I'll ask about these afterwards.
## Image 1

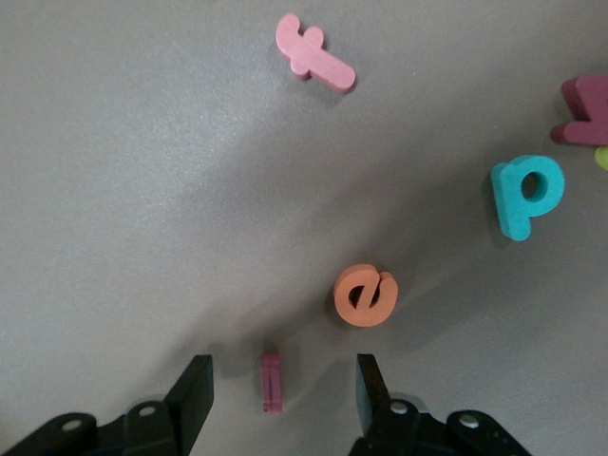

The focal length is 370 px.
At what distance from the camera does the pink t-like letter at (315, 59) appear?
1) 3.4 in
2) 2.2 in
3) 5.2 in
3
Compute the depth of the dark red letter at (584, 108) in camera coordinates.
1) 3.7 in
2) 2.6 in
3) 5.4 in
3
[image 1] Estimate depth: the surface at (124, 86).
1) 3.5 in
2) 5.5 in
2
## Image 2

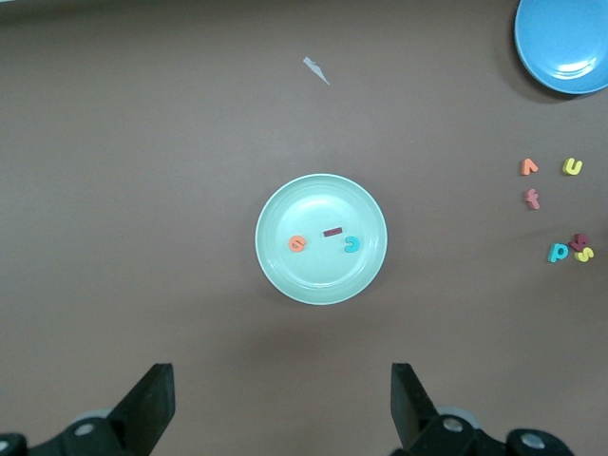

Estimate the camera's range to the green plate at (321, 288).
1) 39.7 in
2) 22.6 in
2
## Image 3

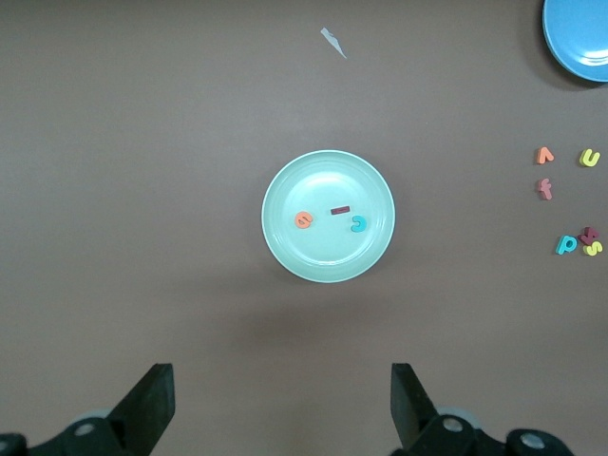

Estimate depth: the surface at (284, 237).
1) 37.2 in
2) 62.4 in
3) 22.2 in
3
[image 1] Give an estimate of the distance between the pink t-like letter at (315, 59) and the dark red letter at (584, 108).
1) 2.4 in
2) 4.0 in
2
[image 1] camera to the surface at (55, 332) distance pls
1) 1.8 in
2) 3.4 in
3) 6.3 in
3
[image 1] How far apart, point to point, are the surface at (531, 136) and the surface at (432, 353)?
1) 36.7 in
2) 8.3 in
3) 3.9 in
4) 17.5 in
3
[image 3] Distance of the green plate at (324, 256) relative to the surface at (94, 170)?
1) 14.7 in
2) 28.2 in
1
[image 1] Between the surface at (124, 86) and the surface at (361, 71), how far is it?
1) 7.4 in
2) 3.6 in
2
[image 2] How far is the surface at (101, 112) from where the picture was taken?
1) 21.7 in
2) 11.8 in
1
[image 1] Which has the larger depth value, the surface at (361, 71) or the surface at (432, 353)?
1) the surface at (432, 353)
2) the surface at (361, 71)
1
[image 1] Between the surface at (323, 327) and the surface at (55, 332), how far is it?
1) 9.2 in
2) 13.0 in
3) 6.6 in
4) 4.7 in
4
